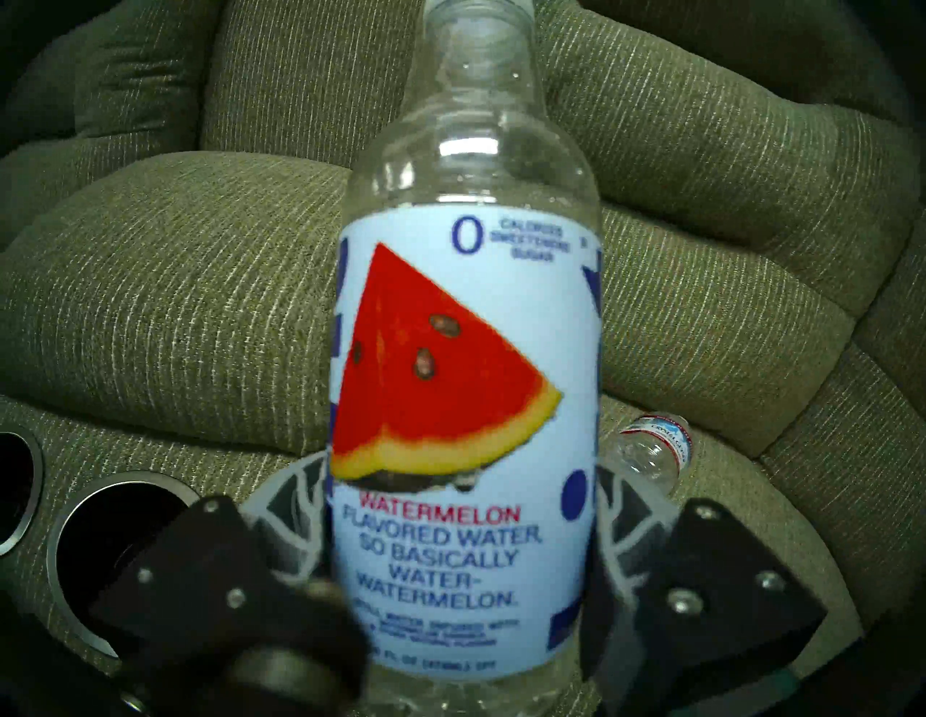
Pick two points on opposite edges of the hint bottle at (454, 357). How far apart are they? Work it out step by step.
Real span: about 5.8 cm
Opposite edges: (332, 353), (597, 362)
Apparent span = sqrt((597 - 332)^2 + (362 - 353)^2) = 265 px
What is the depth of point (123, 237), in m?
0.19
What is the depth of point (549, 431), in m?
0.07
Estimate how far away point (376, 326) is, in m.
0.07
